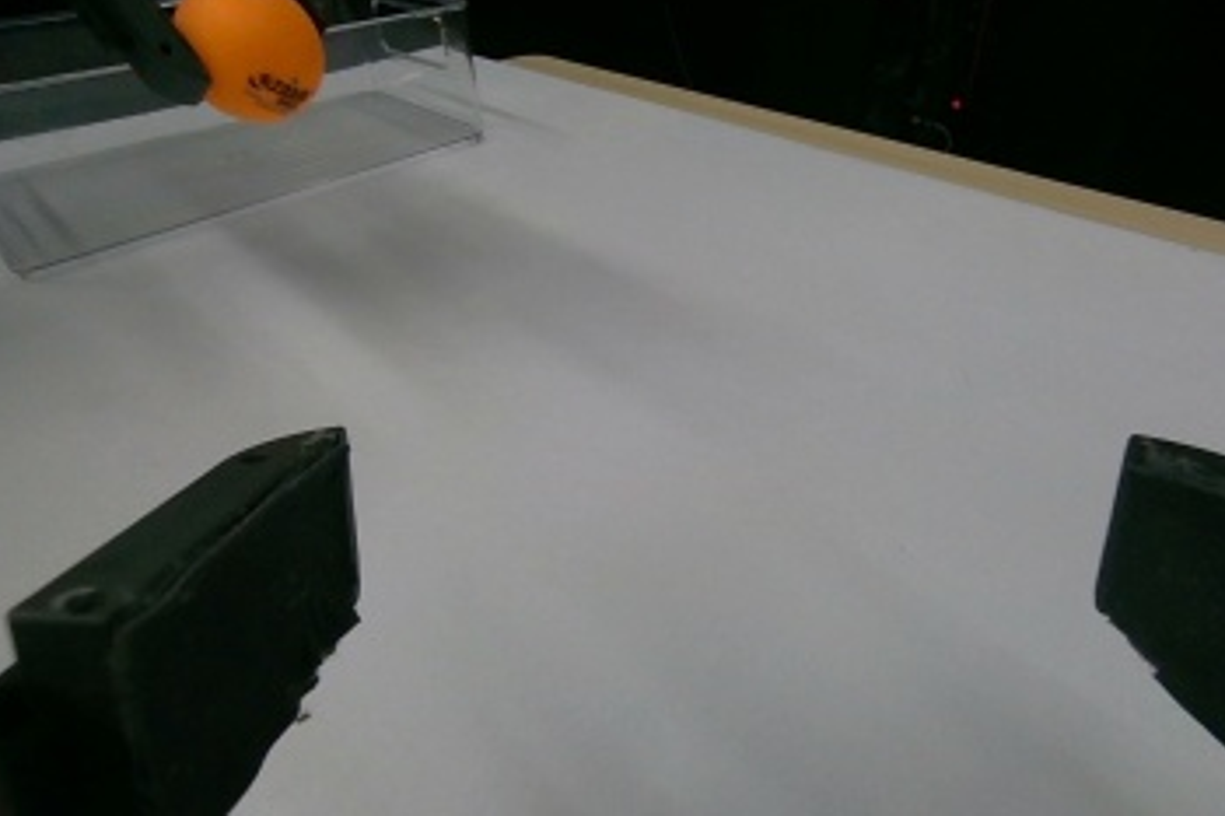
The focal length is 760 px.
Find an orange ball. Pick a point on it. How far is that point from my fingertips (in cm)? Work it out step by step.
Where the fingertips would meet: at (710, 439), depth: about 11.2 cm
Orange ball: at (246, 26), depth: about 21.3 cm
Forward = object depth - fingertip depth = 21.3 - 11.2 = 10.1 cm
Right of the fingertips: about -12.2 cm
Down from the fingertips: about -11.0 cm
Straight-line distance = sqrt(forward^2 + right^2 + down^2) = sqrt(10.1^2 + (-12.2)^2 + (-11.0)^2) = 19.3 cm
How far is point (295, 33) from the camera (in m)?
0.221
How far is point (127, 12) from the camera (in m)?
0.200
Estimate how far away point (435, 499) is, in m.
0.221
